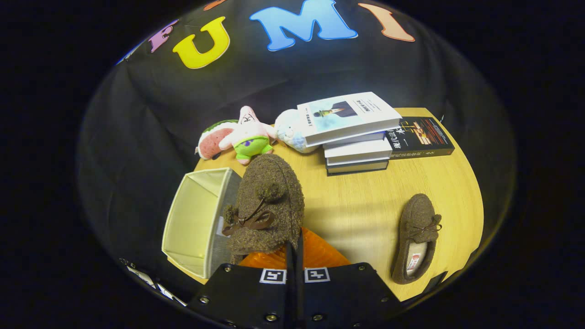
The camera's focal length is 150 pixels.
A string stretched from the table at pixel column 365, row 205 to the brown shoe at pixel column 267, row 205 would measure 27.2 cm.
The z-distance from the camera to the open box at pixel column 196, row 219 is 33.5 cm.
The picture puts the spot at column 370, row 242 at a depth of 25.6 cm.
